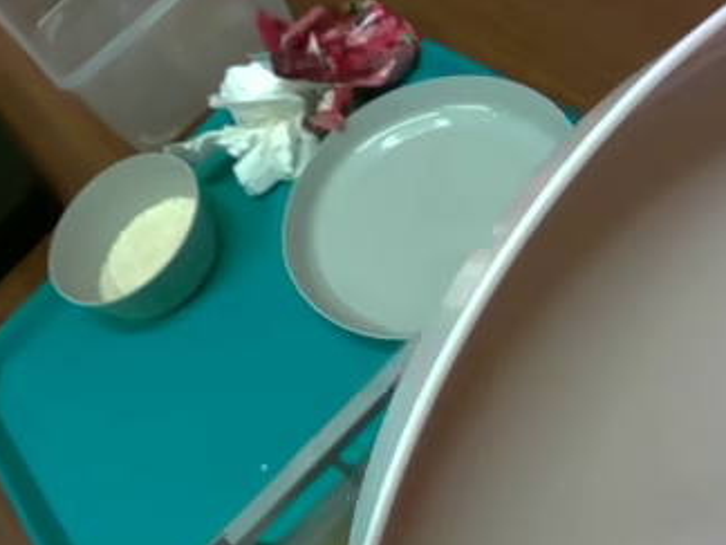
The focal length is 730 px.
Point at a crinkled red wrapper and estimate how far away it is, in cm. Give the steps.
Pixel: (346, 48)
Opposite edges: (292, 77), (386, 9)
Size in the image = sqrt((386 - 292)^2 + (77 - 9)^2) = 116 px
Actual size: about 7.8 cm
Depth = focal length * actual size / size in the image = 730 * 7.8 / 116 = 49.1 cm
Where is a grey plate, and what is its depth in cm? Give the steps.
Pixel: (411, 182)
Opposite edges: (321, 313), (489, 77)
Size in the image = sqrt((489 - 321)^2 + (313 - 77)^2) = 290 px
Actual size: about 18.0 cm
Depth = focal length * actual size / size in the image = 730 * 18.0 / 290 = 45.3 cm
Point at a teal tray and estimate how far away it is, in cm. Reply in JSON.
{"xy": [137, 422], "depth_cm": 46.6}
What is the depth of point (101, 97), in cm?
51.0
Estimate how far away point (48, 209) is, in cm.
58.3
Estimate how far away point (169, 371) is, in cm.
47.4
